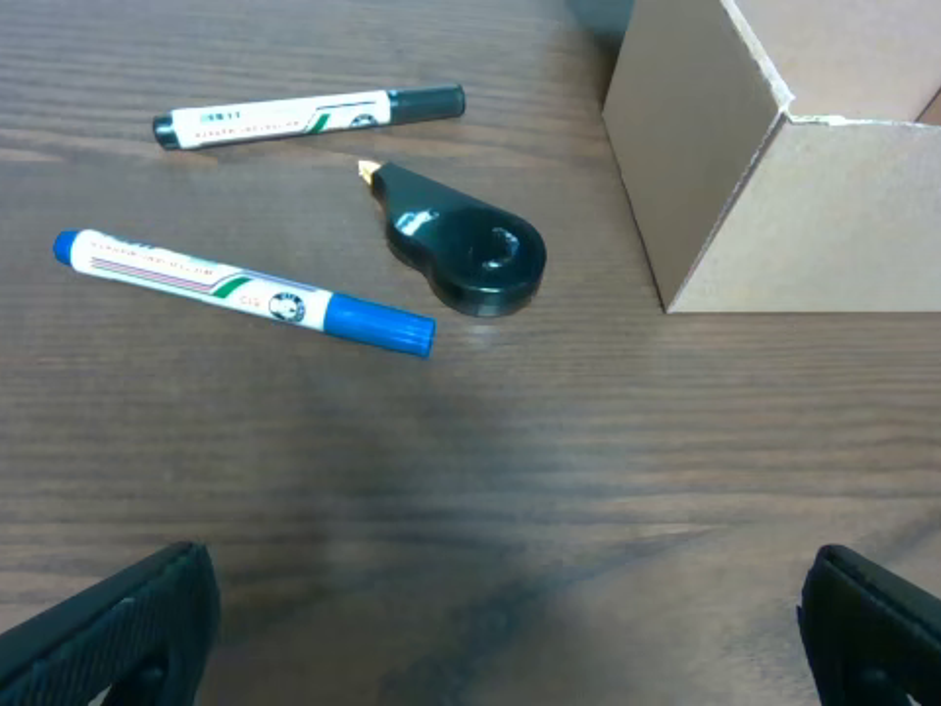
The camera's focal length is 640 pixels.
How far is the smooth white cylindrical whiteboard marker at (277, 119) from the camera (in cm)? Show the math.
Physical size ≈ 13.9 cm
Opposite edges: (153, 131), (464, 103)
Size in the image = sqrt((464 - 153)^2 + (131 - 103)^2) = 312 px
Depth = focal length * physical size / size in the image = 640 * 13.9 / 312 = 28.5 cm
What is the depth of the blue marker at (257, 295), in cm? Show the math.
Physical size ≈ 14.0 cm
Opposite edges: (55, 243), (432, 340)
Size in the image = sqrt((432 - 55)^2 + (340 - 243)^2) = 389 px
Depth = focal length * physical size / size in the image = 640 * 14.0 / 389 = 23.0 cm
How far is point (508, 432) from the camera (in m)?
0.23
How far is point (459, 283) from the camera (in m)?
0.24
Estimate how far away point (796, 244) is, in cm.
23.4
